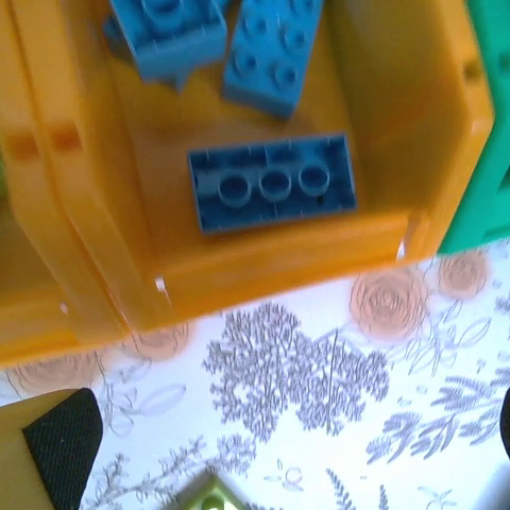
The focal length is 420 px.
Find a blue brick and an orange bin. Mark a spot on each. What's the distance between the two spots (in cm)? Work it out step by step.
Blue brick: pixel (253, 185), depth ~ 16.2 cm
Orange bin: pixel (397, 79), depth ~ 14.5 cm
Offset in the image plane ~ 6.3 cm
Depth offset = 16.2 - 14.5 = 1.7 cm
Distance = sqrt(offset in the image plane**2 + depth offset**2) = sqrt(6.3**2 + 1.7**2) = 6.5 cm
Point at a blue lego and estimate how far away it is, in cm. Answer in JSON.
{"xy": [272, 43], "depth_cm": 16.4}
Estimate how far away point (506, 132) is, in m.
0.124
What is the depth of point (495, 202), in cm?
15.8
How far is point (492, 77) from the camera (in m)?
0.121
